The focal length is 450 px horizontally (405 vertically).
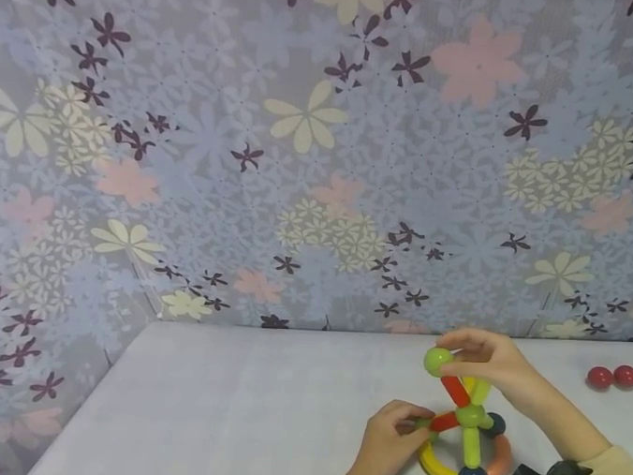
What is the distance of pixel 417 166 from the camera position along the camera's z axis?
53.0 cm

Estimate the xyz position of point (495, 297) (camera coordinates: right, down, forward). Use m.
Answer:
(0.272, 0.101, 0.657)

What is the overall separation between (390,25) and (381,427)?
479 millimetres

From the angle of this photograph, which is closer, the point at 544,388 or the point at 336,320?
the point at 544,388

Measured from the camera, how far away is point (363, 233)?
24.33 inches

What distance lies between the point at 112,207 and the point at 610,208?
26.10 inches

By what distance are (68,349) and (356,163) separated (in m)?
0.467

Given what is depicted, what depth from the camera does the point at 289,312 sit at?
2.541 feet

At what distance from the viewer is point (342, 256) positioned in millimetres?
656

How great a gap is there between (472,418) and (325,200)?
0.344 metres

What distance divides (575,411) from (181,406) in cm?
51.8

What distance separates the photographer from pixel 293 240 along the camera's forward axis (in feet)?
2.132

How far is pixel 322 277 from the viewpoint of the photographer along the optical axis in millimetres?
693

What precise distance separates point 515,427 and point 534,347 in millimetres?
162

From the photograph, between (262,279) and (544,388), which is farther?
(262,279)

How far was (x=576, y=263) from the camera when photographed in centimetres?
59.2

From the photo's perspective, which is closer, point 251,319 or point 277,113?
point 277,113

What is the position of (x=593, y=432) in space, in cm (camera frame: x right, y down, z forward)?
(26.0, 20.5, 38.2)

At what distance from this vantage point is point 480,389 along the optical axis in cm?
48.0

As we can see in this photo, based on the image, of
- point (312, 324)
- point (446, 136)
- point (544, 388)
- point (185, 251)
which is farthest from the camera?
point (312, 324)

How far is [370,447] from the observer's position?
19.62 inches

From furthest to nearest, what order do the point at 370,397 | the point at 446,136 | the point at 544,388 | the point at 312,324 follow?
the point at 312,324
the point at 370,397
the point at 446,136
the point at 544,388

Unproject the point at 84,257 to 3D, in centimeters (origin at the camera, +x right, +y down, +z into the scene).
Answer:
(-30.3, 3.1, 66.7)
